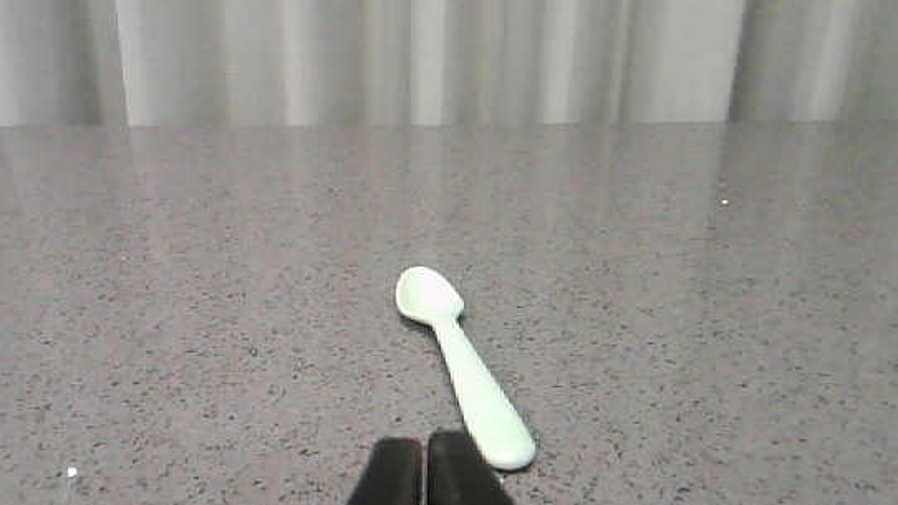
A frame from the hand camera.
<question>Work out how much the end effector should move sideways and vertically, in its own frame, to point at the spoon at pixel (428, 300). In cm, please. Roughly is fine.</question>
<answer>You'd move 1 centimeter right and 8 centimeters down.</answer>
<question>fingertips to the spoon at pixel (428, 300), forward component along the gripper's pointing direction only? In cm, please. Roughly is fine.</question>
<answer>Around 27 centimeters forward.</answer>
